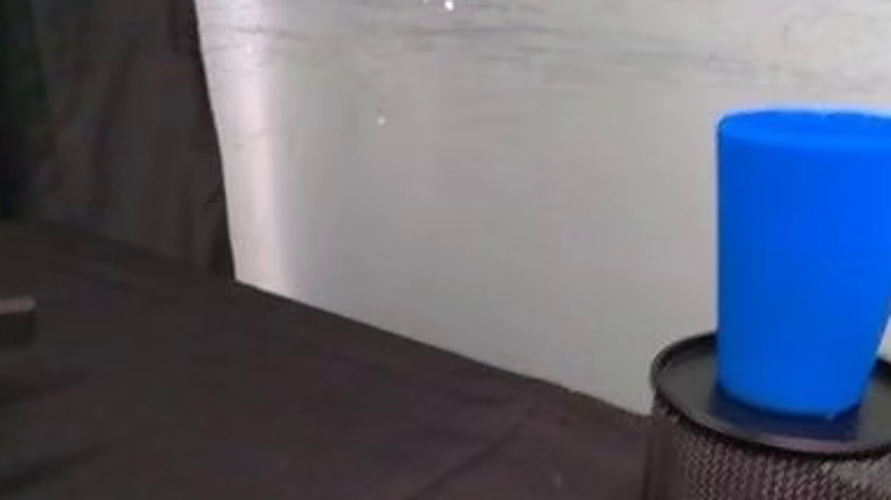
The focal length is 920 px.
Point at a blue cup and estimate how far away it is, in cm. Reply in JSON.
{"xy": [822, 189], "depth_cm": 24.0}
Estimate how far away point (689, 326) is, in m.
0.77
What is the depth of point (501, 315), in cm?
89.9
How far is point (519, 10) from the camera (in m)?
0.78
